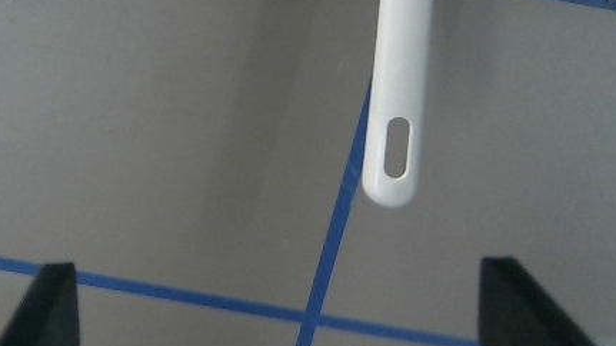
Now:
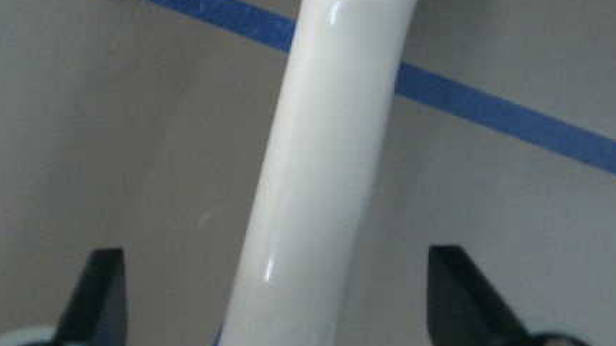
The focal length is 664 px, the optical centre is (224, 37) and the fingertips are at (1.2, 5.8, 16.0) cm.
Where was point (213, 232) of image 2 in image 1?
[346, 73]
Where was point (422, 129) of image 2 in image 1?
out of view
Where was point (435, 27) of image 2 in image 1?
out of view
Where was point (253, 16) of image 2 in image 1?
out of view
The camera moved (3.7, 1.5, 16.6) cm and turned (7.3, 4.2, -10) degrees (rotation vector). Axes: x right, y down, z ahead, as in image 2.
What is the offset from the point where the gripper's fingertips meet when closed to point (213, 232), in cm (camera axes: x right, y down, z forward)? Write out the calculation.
In image 1: (346, 73)
Lens distortion: small
Corrected for the turn = (346, 73) rotated by (-7.3, -4.2, 10) degrees = (283, 174)
Parallax in x = 283 − 213 = 70 px
Pixels from centre = 283 − 224 = 59 px
Depth = (focal length × move right − pixels from centre × move ahead) / parallax = (664 × 3.7 − 59 × 16.6) / 70 = (2456.8 − 979.4) / 70 = 1477.4 / 70 = 21.1 cm
Right of the camera = (x − centre x) × depth / focal length = (213 − 224) × 21.1 / 664 = -0.3 cm
Down from the camera = (y − centre y) × depth / focal length = (232 − 37) × 21.1 / 664 = 6.2 cm
From the fingertips = (right, down, depth) − fingertips = (-0.3, 6.2, 21.1) − (1.2, 5.8, 16.0) = (-1.5, 0.4, 5.1) cm
Would the fingertips close on that exact spot? no
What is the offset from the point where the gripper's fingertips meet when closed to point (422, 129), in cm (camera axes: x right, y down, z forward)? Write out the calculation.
In image 1: out of view, so can't triangulate
Depth by eye ≈ 20.3 cm
Right of the camera = (x − centre x) × depth / focal length = (422 − 224) × 20.3 / 664 = 6.1 cm
Down from the camera = (y − centre y) × depth / focal length = (129 − 37) × 20.3 / 664 = 2.8 cm
From the fingertips = (right, down, depth) − fingertips = (6.1, 2.8, 20.3) − (1.2, 5.8, 16.0) = (4.9, -3.0, 4.3) cm
Would the fingertips close on that exact spot? no
